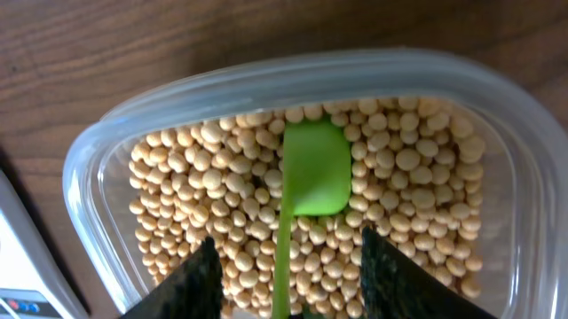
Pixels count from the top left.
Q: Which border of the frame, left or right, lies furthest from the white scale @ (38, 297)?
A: Right.
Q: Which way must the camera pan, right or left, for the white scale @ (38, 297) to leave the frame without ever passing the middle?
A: Right.
